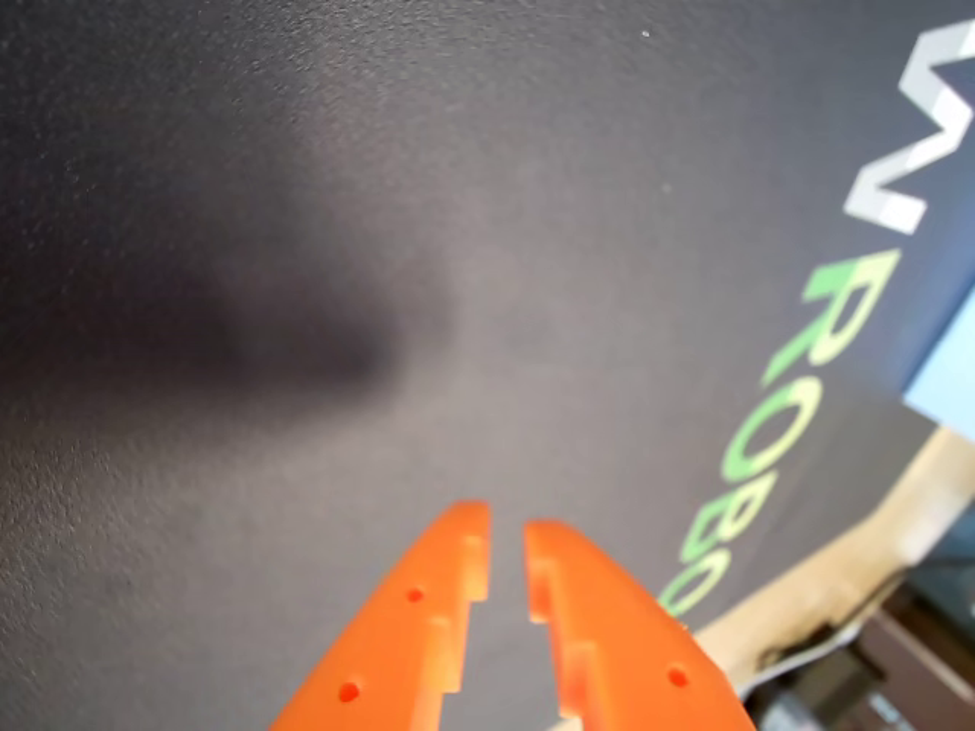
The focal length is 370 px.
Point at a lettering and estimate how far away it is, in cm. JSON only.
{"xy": [794, 389], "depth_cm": 30.1}
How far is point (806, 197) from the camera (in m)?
0.203
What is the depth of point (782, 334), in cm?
25.6
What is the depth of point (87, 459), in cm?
10.8
